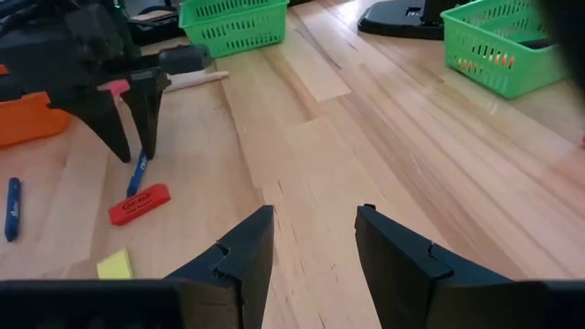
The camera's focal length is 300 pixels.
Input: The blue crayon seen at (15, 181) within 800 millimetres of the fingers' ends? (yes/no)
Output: yes
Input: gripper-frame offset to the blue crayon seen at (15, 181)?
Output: 290 millimetres to the left; 64 millimetres down; 178 millimetres forward
